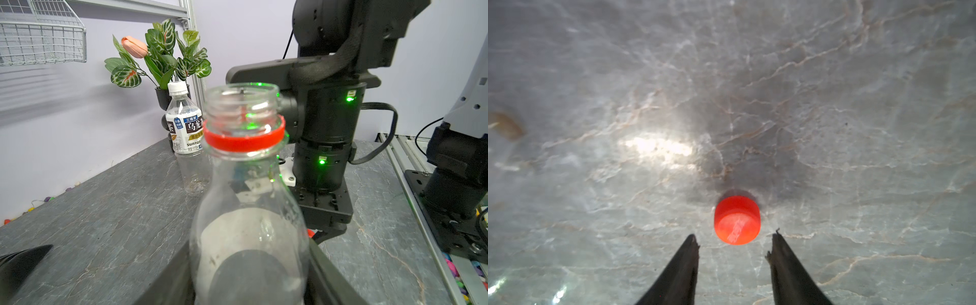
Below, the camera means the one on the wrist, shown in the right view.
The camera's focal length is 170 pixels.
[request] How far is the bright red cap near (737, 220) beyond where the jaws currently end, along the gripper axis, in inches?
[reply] The bright red cap near (737, 220) is 0.4 inches ahead.
